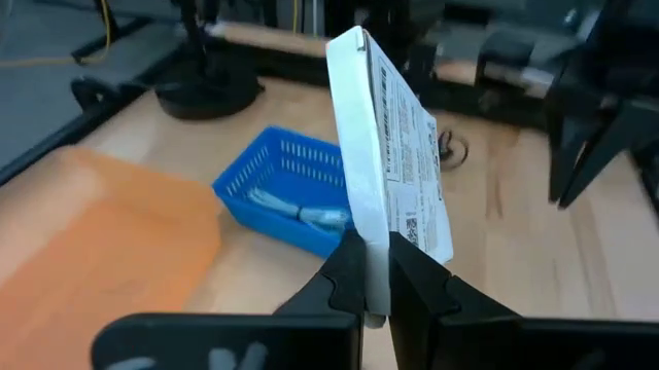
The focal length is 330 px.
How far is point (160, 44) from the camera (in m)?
2.540
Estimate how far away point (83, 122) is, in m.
0.448
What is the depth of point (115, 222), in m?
0.355
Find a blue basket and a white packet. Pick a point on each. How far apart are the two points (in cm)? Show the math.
Blue basket: pixel (276, 190), depth ≈ 39.0 cm
White packet: pixel (396, 170), depth ≈ 11.9 cm
Gap across the image ≈ 8.9 cm
Depth gap = 39.0 − 11.9 = 27.1 cm
Distance = √(gap across the image² + depth gap²) = √(8.9² + 27.1²) = 28.5 cm
